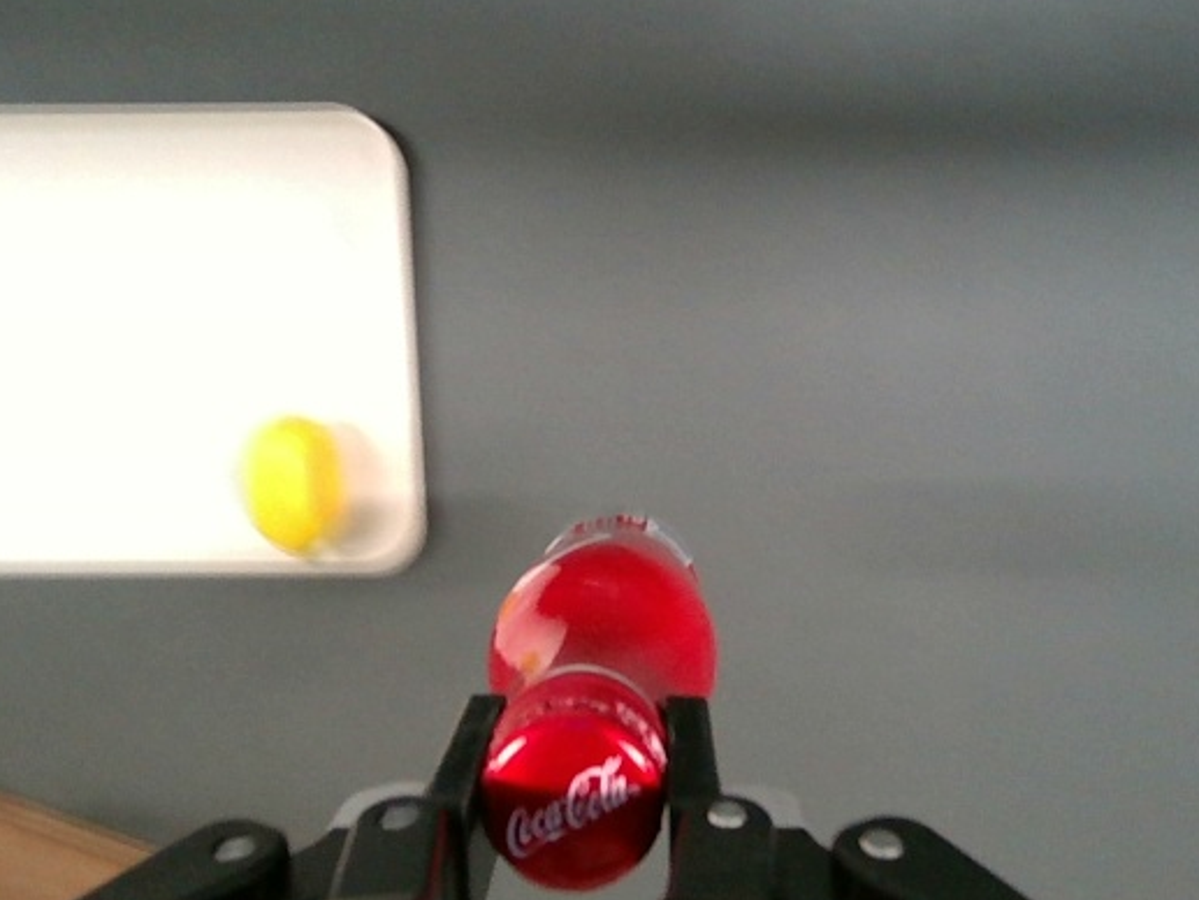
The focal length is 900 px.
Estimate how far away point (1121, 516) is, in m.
0.541
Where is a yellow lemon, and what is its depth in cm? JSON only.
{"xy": [298, 481], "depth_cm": 48.0}
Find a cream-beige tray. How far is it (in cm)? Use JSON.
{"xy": [135, 230], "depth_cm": 50.4}
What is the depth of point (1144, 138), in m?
0.498
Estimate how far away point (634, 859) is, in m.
0.129
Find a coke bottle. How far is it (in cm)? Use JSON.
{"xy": [585, 683], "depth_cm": 13.6}
